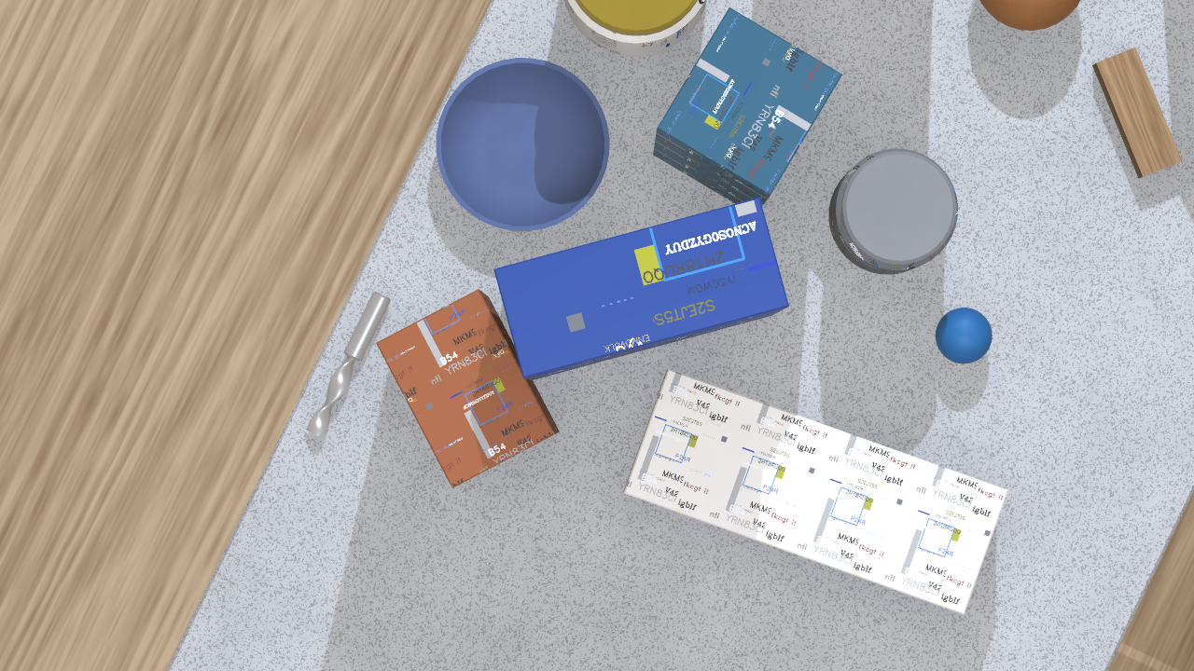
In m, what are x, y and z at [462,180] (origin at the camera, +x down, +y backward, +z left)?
(-0.092, -2.154, 0.080)

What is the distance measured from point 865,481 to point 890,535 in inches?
1.35

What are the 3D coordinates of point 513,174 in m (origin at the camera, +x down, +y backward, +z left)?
(-0.096, -2.164, 0.050)

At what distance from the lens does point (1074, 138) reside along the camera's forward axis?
2166mm

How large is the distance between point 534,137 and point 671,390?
0.183m

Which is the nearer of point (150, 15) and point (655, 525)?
point (655, 525)

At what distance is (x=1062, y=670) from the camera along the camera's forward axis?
7.090 ft

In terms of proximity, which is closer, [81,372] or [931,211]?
[931,211]

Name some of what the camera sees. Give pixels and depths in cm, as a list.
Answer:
- ball (964, 335): 213.1 cm

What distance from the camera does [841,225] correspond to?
2.086 meters

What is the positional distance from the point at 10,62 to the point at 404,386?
3.254 ft

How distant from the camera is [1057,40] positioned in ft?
7.111

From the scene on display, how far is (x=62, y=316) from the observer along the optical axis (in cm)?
289.1

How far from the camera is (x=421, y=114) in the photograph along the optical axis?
2.892 m

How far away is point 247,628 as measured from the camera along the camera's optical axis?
7.101 ft

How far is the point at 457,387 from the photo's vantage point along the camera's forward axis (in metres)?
2.004

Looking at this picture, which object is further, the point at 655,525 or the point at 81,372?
the point at 81,372

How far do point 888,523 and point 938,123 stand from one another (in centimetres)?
24.9
